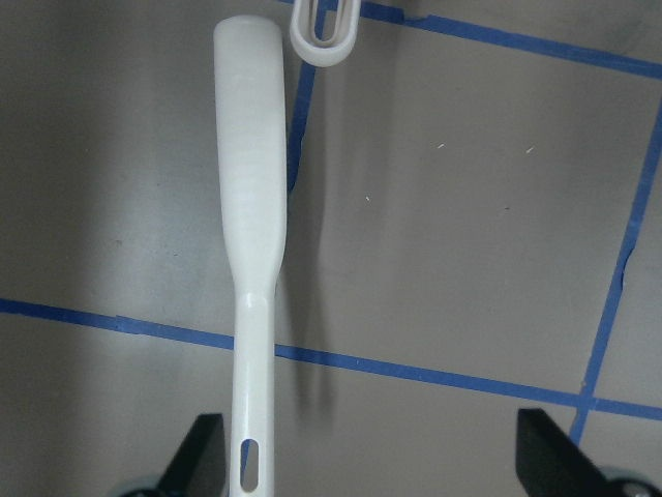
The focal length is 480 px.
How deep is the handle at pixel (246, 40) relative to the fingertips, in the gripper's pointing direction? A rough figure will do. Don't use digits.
Eleven centimetres
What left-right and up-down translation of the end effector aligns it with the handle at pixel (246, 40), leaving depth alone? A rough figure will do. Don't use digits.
Six centimetres to the left and sixteen centimetres up
